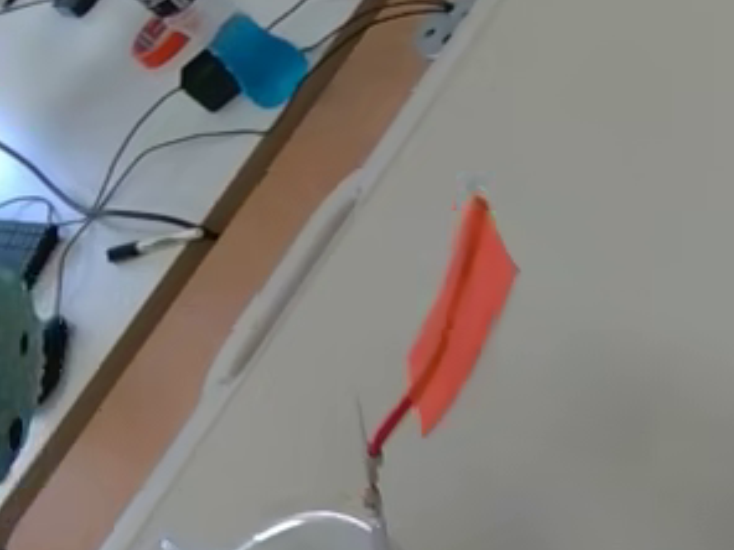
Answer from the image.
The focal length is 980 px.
> In the actual world, pixel column 474, row 58 is how far from pixel column 184, row 370? [cm] Number only.
51.8
> In the actual world, pixel column 727, row 78 is how far from pixel column 576, row 362? [cm] Number only.
12.0
> In the actual world, pixel column 137, row 278 is how far from pixel column 487, row 167? [cm] Number only.
65.1
